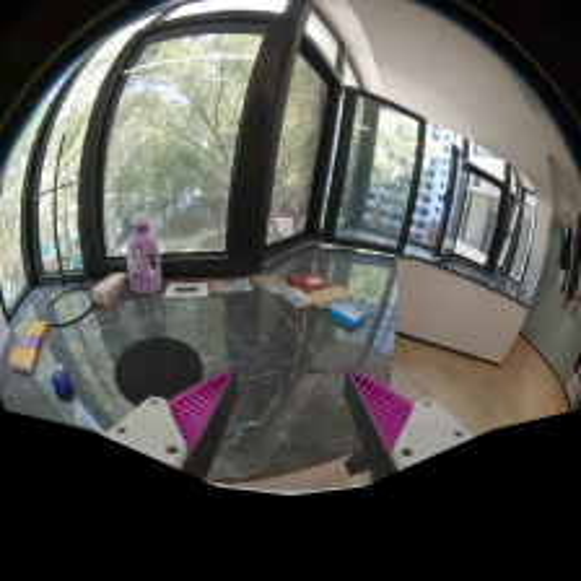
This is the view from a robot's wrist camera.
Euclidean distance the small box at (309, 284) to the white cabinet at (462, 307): 75 inches.
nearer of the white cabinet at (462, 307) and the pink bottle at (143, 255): The pink bottle.
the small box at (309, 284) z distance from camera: 34 inches.
